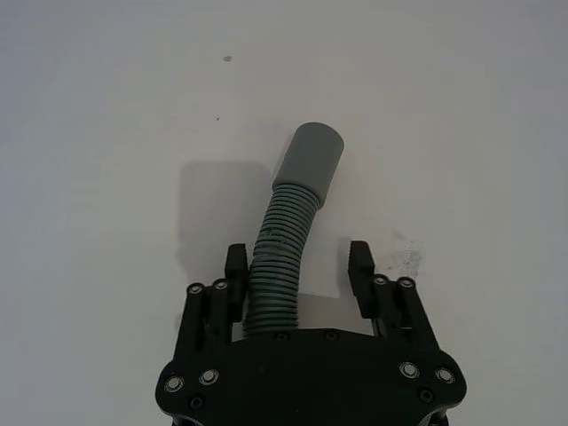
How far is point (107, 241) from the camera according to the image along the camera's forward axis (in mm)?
156

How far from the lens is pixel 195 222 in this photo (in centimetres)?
16.0

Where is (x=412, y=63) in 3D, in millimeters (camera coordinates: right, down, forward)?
(73, -86, 200)

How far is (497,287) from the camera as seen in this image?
0.499 ft

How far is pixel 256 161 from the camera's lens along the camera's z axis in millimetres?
173

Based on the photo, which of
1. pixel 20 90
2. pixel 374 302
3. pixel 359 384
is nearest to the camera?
pixel 359 384

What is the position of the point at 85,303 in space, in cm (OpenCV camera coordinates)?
(-8.4, 3.8, 14.5)

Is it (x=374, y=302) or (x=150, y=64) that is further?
(x=150, y=64)

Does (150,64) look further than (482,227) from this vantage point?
Yes

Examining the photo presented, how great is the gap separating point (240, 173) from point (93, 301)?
85 millimetres

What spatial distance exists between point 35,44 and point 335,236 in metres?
0.201

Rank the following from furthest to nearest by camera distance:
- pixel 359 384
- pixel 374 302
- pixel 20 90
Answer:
pixel 20 90
pixel 374 302
pixel 359 384

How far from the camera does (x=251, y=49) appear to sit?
0.658 feet

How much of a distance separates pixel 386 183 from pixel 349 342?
0.088m

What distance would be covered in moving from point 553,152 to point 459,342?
115mm

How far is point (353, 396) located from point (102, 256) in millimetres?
119

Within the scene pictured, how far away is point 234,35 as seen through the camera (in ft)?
0.670

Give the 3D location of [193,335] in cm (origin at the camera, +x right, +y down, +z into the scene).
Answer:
(-3.2, 4.3, 12.2)

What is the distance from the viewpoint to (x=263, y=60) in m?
0.198

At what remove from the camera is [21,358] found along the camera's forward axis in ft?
0.448

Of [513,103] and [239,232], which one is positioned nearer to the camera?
[239,232]

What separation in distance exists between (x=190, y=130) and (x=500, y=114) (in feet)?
0.548

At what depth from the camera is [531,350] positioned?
142 mm
